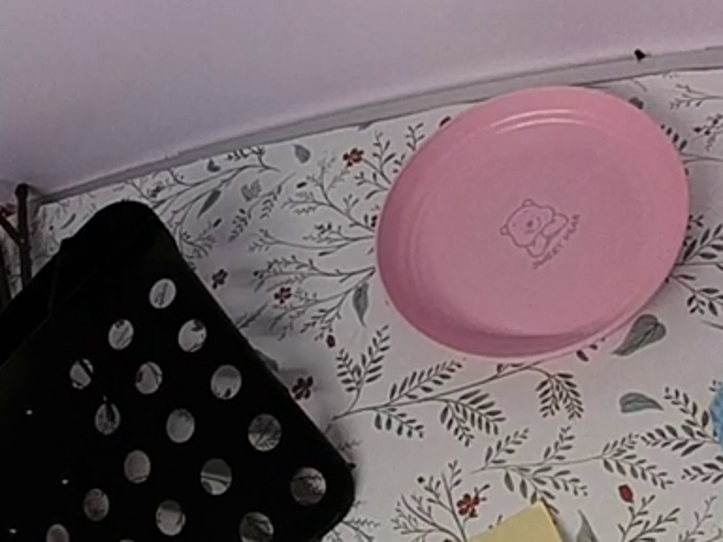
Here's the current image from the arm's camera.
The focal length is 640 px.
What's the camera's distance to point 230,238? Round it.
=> I'd say 0.53 metres.
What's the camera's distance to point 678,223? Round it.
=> I'd say 0.33 metres.
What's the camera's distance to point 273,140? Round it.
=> I'd say 0.58 metres.
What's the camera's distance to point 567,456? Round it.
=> I'd say 0.31 metres.
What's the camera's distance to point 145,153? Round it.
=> I'd say 0.69 metres.
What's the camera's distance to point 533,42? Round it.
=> I'd say 0.46 metres.
